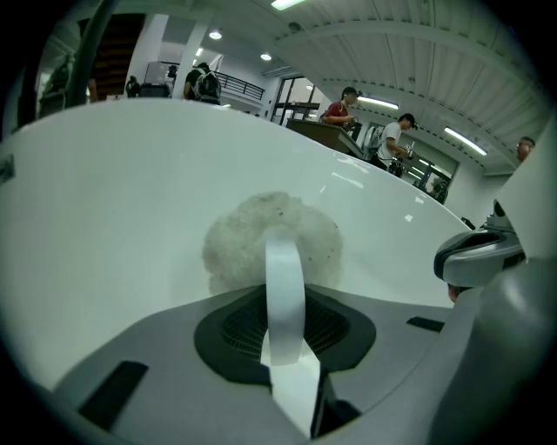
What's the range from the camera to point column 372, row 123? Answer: 365.3cm
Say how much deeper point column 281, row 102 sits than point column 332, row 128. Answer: 549.9cm
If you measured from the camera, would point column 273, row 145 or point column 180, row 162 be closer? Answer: Point column 180, row 162
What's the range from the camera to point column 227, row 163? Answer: 19.8cm
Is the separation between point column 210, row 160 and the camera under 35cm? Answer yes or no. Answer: Yes
